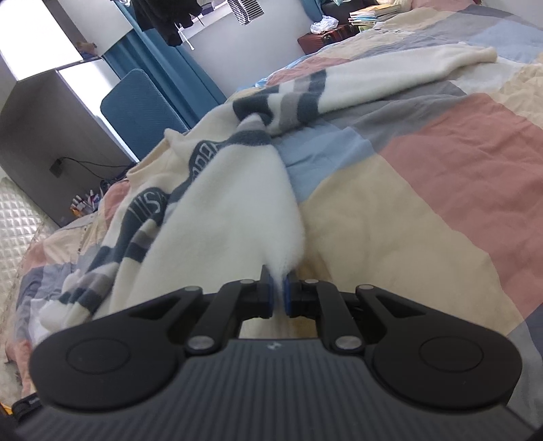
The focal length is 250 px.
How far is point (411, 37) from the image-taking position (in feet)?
1.42

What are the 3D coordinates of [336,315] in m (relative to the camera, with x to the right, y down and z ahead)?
(0.018, 0.032, 0.071)

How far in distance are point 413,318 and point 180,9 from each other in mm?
1498

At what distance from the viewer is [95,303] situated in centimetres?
33.1

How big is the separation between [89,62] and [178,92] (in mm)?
835

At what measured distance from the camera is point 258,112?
0.44 metres

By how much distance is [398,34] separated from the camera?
483 millimetres

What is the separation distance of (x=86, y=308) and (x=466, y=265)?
0.51 m

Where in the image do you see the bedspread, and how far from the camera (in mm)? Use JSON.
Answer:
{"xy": [441, 189], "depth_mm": 199}

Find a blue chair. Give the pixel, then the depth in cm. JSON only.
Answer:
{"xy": [142, 108], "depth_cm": 121.6}

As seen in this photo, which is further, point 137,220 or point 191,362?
point 137,220

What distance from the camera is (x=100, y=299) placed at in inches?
13.31

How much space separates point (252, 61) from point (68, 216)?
1.91 meters

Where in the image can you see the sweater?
(217, 210)

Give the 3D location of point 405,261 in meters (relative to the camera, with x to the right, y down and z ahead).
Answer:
(0.102, 0.040, 0.178)

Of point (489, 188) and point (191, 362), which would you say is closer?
point (191, 362)

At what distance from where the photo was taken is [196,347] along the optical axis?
5.4 centimetres

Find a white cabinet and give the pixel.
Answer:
(44, 112)

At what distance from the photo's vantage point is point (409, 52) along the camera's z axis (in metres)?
0.36

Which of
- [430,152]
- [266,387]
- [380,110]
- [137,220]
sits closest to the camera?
[266,387]

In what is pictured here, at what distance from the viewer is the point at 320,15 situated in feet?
5.51
